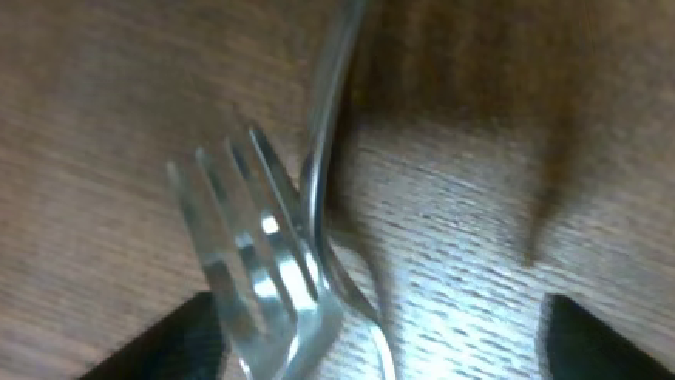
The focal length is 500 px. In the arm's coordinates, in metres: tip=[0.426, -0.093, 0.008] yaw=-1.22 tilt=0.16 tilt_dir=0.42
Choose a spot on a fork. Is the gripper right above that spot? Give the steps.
Fork: pixel (258, 275)
Going straight down, the gripper lands at: (377, 275)
Gap right in the image ≈ -0.025 m
Gap up in the image ≈ 0.001 m
Image right, in the arm's axes = (cos(yaw), sin(yaw)) = (cos(-1.22), sin(-1.22)) = (0.344, -0.939)
Image up, in the arm's axes = (-sin(yaw), cos(yaw)) = (0.939, 0.344)
Move = gap right × image right + gap up × image up = -0.025 × (0.344, -0.939) + 0.001 × (0.939, 0.344) = (-0.008, 0.024) m
Goal = tip + move = (0.426, -0.093) + (-0.008, 0.024) = (0.418, -0.069) m
Length of the move = √((-0.008)² + 0.024²) = 0.025 m
Lined up (within 0.02 m)? 0.025 ≥ 0.02, so no
